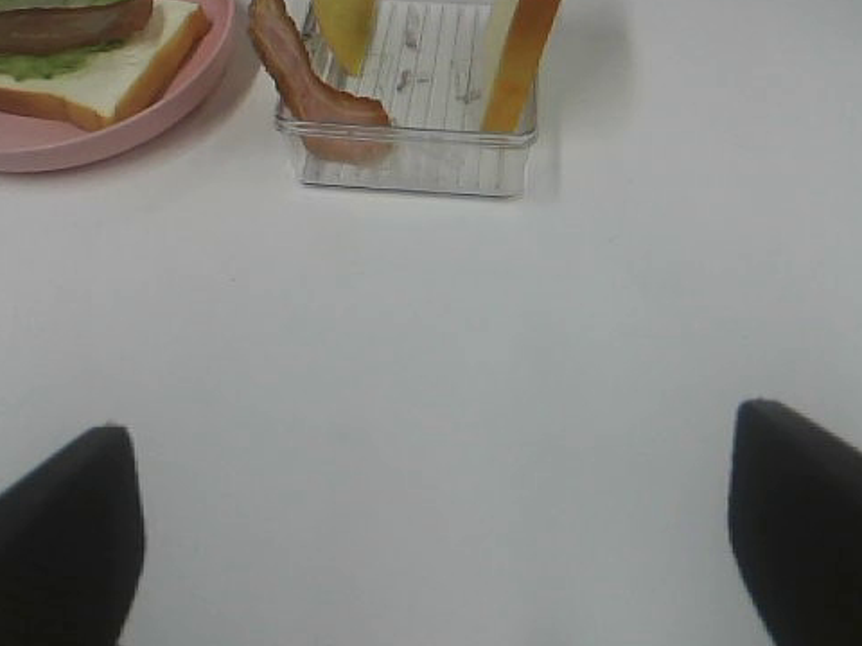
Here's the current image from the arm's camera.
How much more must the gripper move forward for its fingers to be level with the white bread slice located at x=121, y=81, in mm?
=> Looks like 407 mm.
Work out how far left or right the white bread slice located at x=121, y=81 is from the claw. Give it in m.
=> 0.16 m left, approximately.
